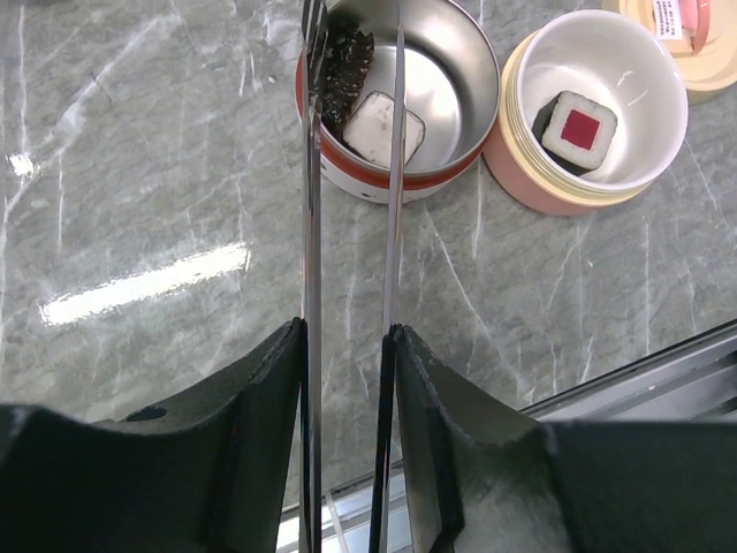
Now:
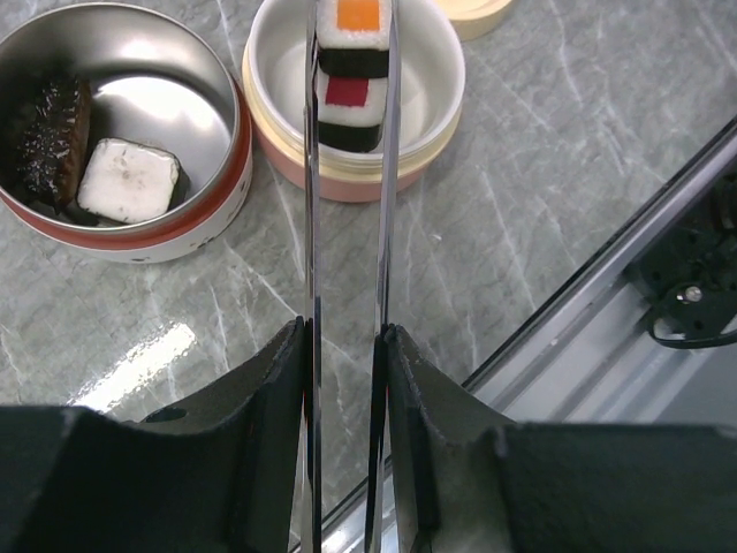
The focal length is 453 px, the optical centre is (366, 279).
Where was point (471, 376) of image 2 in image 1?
[574, 387]
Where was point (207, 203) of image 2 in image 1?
[448, 173]
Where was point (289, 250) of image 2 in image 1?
[470, 230]
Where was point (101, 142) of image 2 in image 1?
[374, 94]
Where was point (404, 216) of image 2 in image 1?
[569, 236]
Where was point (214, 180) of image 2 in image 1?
[463, 157]
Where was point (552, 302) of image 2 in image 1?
[664, 354]
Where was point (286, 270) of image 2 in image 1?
[463, 245]
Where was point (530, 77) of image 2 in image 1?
[717, 156]
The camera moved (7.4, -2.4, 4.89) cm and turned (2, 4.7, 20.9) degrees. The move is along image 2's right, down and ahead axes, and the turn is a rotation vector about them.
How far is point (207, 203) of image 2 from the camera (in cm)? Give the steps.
In image 1: (448, 173)
Lens distortion: small
Corrected for the turn = (448, 173) rotated by (-2, -4.7, -20.9) degrees = (371, 175)
Disparity in x = 371 - 207 = 164 px
Pixels from centre = 371 - 366 = 5 px
Depth = (focal length * move right - pixels from centre * move ahead) / disparity = (453 * 7.4 - 5 * 4.89) / 164 = (3352.2 - 24.45) / 164 = 3327.75 / 164 = 20.3 cm
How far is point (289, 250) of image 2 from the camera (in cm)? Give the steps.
In image 1: (470, 230)
Lens distortion: small
Corrected for the turn = (470, 230) rotated by (-2, -4.7, -20.9) degrees = (411, 220)
Disparity in x = 411 - 289 = 122 px
Pixels from centre = 411 - 366 = 45 px
Depth = (focal length * move right - pixels from centre * move ahead) / disparity = (453 * 7.4 - 45 * 4.89) / 122 = (3352.2 - 220.05) / 122 = 3132.15 / 122 = 25.7 cm
